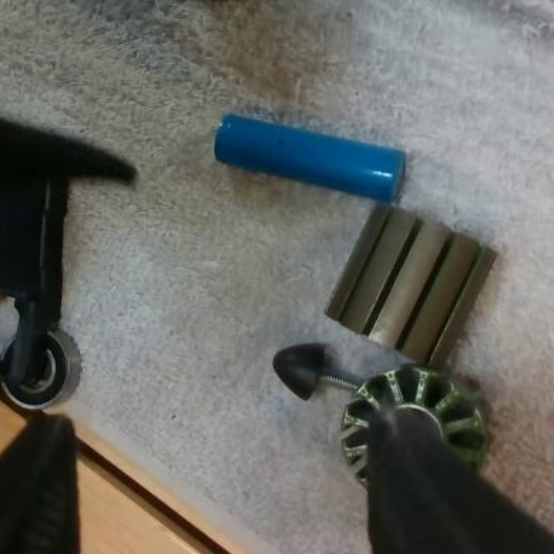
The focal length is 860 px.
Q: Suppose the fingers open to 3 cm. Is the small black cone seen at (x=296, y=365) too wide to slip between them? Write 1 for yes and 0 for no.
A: 0
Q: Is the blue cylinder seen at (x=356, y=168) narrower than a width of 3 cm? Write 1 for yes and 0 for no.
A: 1
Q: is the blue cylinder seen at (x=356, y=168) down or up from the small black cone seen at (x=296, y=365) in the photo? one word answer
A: up
